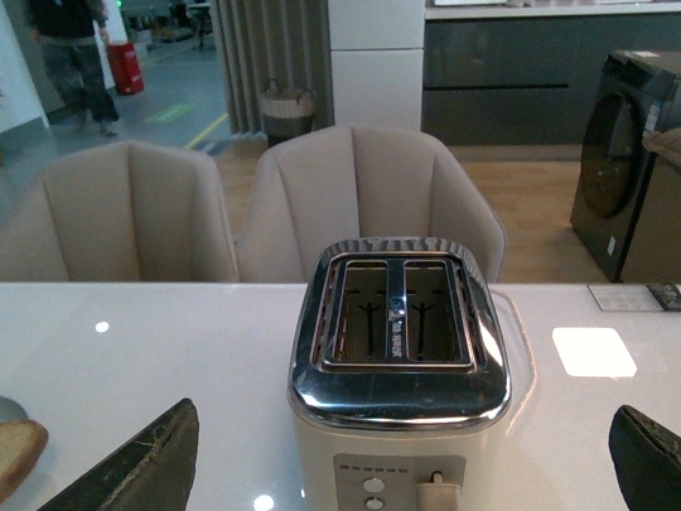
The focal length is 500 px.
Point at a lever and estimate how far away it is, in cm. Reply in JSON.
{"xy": [439, 497], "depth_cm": 32.8}
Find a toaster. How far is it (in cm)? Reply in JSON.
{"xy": [400, 377], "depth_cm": 32.7}
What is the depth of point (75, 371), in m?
0.64
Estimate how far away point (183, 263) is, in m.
0.92
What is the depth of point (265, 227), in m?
0.88
